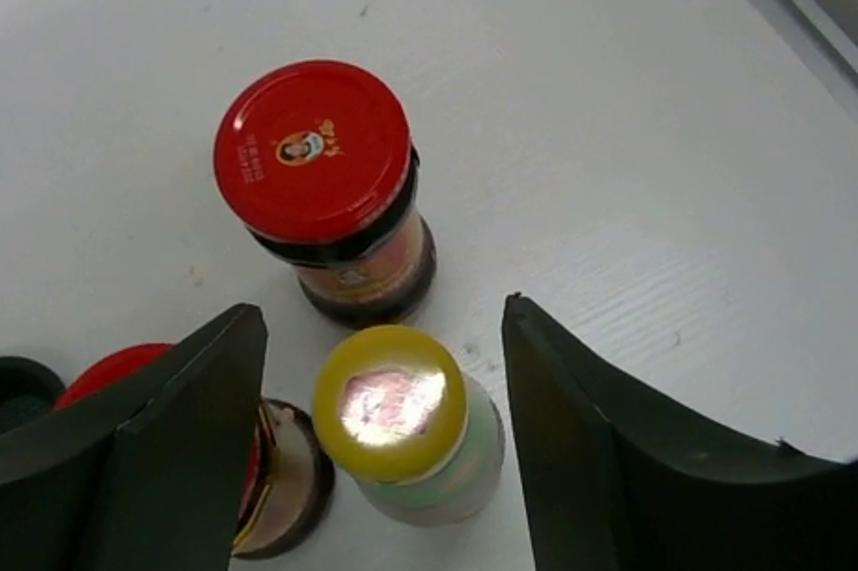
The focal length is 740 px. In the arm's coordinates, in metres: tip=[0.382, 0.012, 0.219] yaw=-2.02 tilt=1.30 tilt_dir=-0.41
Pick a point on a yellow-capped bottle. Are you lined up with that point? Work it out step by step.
Yellow-capped bottle: at (416, 431)
Spot straight below the gripper: (400, 350)
Error right in the picture ~ 0.003 m
Error up in the picture ~ -0.018 m
Picture right, in the arm's axes = (cos(yaw), sin(yaw)) = (cos(-2.02), sin(-2.02)) = (-0.434, -0.901)
Picture up, in the arm's axes = (-sin(yaw), cos(yaw)) = (0.901, -0.434)
Move = error right * picture right + error up * picture up = 0.003 * (-0.434, -0.901) + (-0.018) * (0.901, -0.434) = (-0.018, 0.005) m
Target = tip + move = (0.382, 0.012) + (-0.018, 0.005) = (0.364, 0.017) m
Length of the move = sqrt((-0.018)**2 + 0.005**2) = 0.019 m
Lined up (within 0.02 m)? 0.019 < 0.02, so yes
